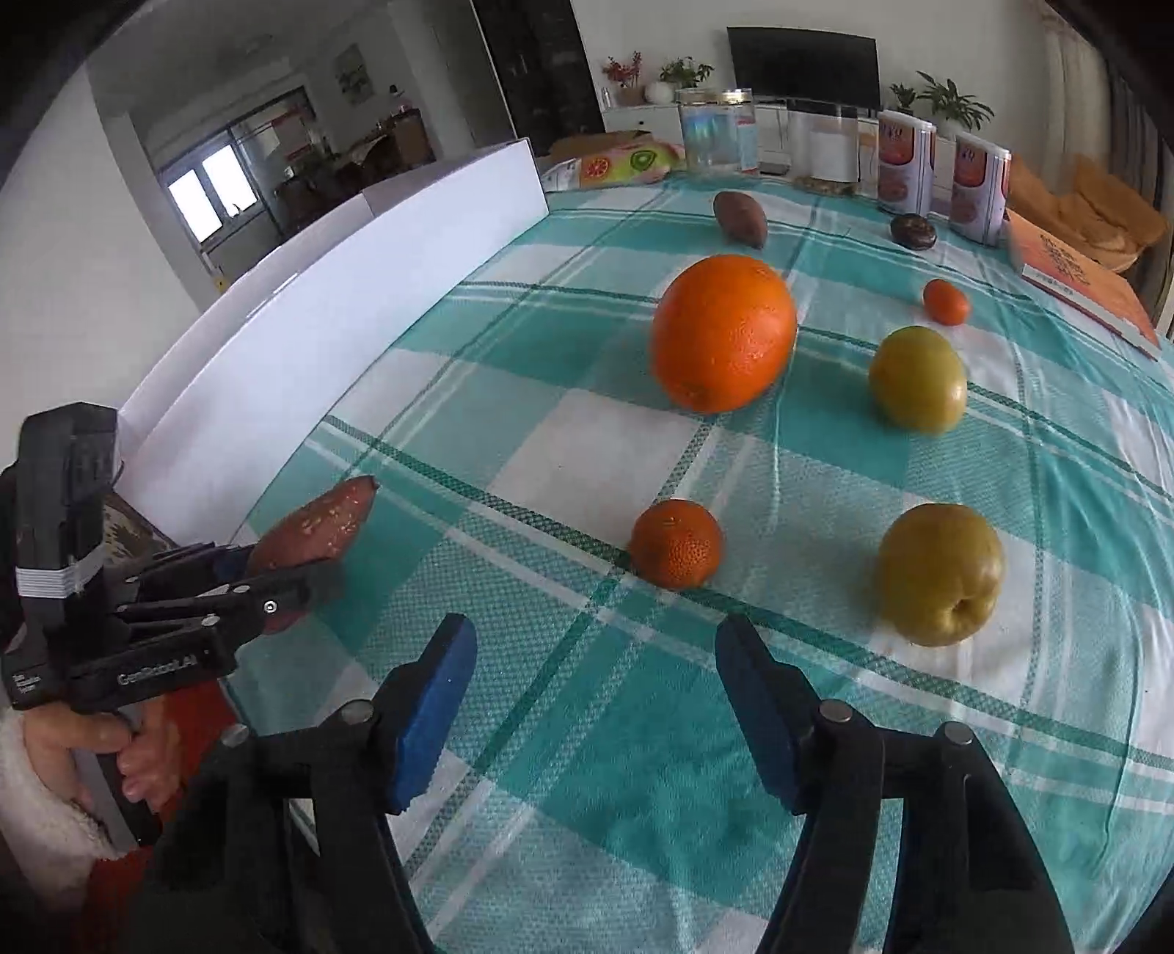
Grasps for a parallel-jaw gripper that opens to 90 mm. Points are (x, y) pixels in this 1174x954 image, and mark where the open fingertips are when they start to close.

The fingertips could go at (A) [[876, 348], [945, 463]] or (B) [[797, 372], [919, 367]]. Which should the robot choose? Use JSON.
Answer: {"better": "A", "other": "blocked"}

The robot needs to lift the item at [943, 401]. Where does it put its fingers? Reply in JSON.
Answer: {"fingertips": [[848, 366], [978, 432]]}

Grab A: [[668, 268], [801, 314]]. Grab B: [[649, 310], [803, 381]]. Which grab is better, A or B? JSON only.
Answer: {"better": "B", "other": "slips"}

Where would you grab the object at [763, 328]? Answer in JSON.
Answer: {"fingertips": [[649, 313], [806, 376]]}

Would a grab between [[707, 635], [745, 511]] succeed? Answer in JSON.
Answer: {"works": false, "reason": "slips"}

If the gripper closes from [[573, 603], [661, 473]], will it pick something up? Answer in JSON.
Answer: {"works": false, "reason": "slips"}

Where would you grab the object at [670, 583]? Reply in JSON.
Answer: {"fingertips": [[603, 564], [751, 547]]}

